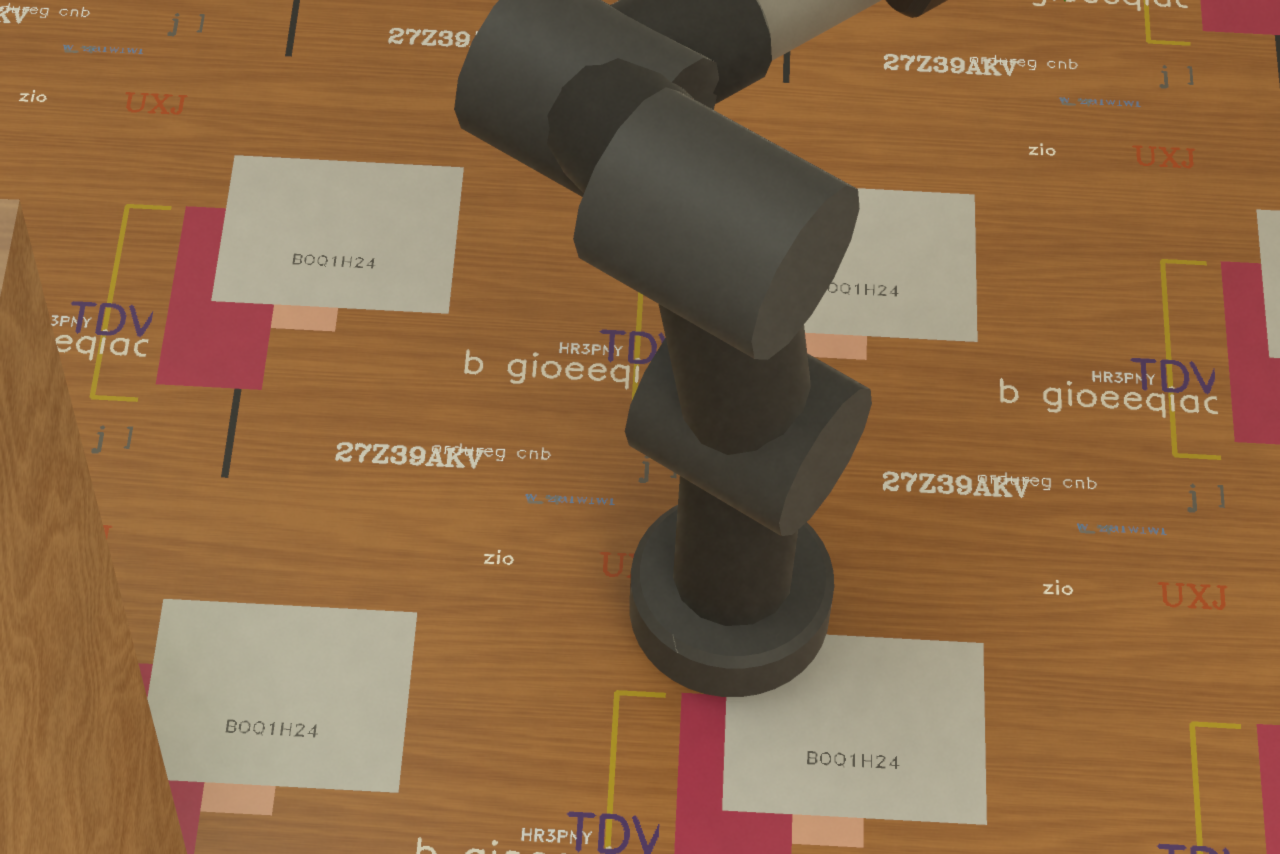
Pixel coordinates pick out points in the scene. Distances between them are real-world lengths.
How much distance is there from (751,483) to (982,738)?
0.208 meters

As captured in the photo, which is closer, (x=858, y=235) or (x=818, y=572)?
(x=818, y=572)

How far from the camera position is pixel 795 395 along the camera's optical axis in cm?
111.7

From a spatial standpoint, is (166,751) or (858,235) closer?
(166,751)

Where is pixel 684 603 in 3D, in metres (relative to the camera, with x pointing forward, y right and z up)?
(1.274, 0.020, -0.078)

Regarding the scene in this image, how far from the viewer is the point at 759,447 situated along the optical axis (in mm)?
1138

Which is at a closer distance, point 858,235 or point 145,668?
point 145,668

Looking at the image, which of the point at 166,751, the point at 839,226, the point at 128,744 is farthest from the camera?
the point at 166,751

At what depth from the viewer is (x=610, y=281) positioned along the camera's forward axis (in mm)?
1413

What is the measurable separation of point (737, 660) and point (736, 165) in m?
0.335

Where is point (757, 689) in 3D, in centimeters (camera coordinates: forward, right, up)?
(128.0, 5.2, -11.7)

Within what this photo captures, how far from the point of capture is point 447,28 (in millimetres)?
1500

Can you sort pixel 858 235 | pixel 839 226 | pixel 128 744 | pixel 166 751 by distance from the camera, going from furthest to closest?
pixel 858 235
pixel 166 751
pixel 839 226
pixel 128 744

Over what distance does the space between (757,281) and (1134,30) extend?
600mm

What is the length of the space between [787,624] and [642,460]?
12.9 cm

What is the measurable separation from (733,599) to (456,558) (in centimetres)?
14.7

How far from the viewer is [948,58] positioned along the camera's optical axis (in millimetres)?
1497

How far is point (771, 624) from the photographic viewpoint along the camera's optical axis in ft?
4.164

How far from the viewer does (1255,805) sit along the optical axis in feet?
4.150

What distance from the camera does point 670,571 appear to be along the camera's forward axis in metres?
1.283

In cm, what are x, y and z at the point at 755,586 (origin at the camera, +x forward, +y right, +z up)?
(124.1, 5.0, -6.9)

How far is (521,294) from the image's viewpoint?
4.617 ft

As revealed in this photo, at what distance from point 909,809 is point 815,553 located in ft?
0.399
